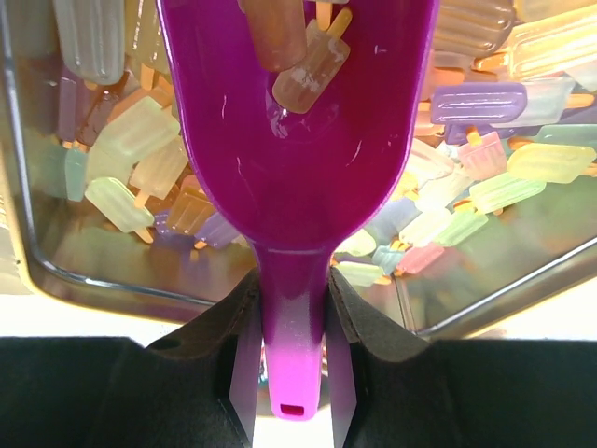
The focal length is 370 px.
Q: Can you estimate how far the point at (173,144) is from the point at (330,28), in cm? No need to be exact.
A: 7 centimetres.
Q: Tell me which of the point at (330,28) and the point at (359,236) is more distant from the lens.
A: The point at (359,236).
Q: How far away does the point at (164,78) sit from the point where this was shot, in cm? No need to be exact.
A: 11 centimetres.
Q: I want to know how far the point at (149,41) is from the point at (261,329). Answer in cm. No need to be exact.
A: 9 centimetres.
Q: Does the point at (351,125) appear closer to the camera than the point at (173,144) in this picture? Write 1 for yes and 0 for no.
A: 1
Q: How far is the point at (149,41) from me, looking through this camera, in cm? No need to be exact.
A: 10 centimetres.
